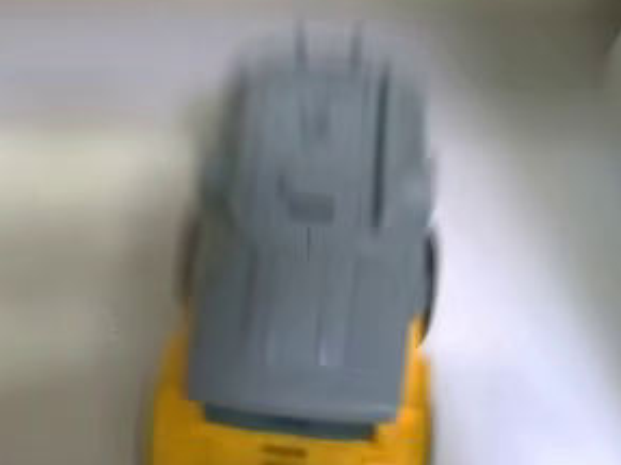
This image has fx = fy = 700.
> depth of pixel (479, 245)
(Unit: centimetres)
22.1 centimetres
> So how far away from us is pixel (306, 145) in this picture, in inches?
5.9 inches
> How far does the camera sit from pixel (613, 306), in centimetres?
21.3 centimetres
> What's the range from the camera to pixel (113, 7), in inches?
10.3 inches
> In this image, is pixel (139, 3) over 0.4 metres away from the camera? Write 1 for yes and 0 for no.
0
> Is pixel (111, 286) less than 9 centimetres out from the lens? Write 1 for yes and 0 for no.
0
